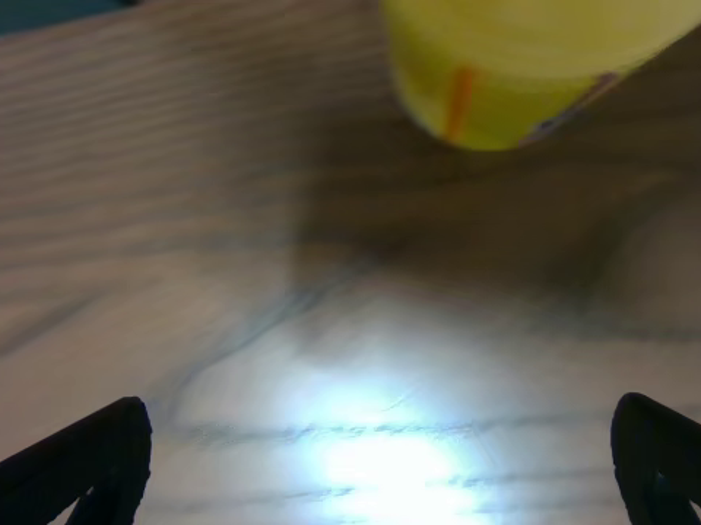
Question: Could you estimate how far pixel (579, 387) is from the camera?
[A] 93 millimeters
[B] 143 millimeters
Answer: B

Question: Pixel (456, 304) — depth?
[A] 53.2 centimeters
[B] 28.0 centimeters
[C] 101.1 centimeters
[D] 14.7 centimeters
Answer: D

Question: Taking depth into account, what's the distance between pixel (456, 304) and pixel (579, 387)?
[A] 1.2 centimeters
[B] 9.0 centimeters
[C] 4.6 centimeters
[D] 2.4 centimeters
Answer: C

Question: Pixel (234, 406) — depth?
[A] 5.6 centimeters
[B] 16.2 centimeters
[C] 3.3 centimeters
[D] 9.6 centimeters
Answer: B

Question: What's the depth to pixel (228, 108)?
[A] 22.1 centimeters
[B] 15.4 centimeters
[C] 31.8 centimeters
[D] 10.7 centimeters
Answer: B

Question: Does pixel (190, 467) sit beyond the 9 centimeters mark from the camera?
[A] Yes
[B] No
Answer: A

